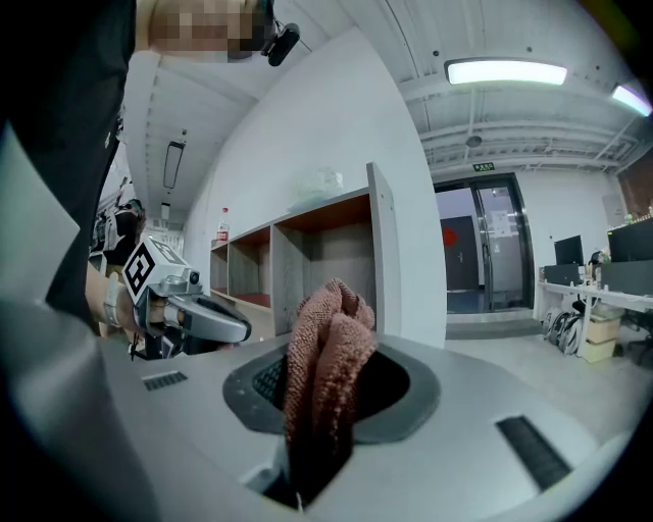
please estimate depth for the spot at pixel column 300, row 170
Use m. 0.522
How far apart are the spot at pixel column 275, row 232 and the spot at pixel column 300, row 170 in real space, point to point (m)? 0.304
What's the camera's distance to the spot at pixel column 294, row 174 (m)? 0.541
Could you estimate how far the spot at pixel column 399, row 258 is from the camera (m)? 0.302
